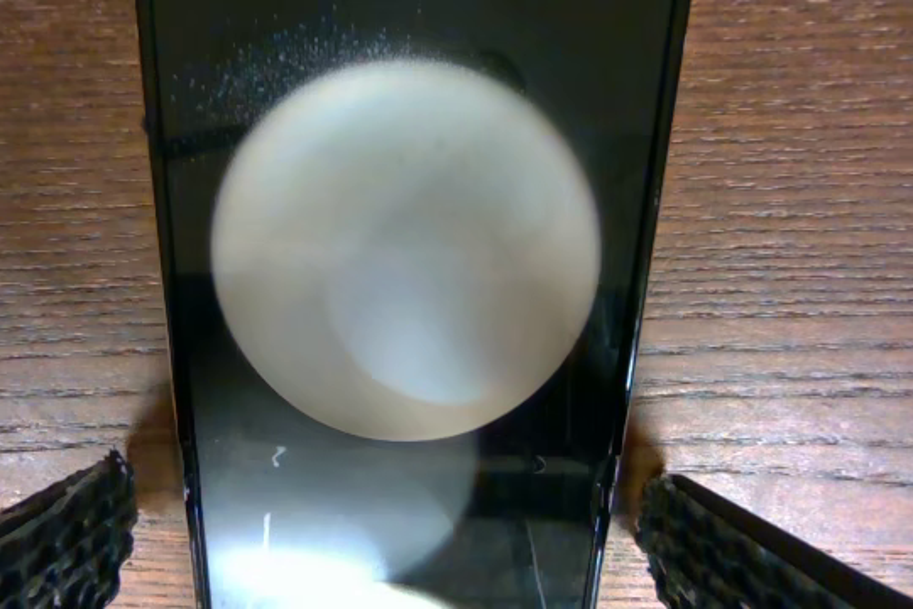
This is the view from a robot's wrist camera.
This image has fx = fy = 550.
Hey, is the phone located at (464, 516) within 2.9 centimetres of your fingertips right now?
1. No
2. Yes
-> 2
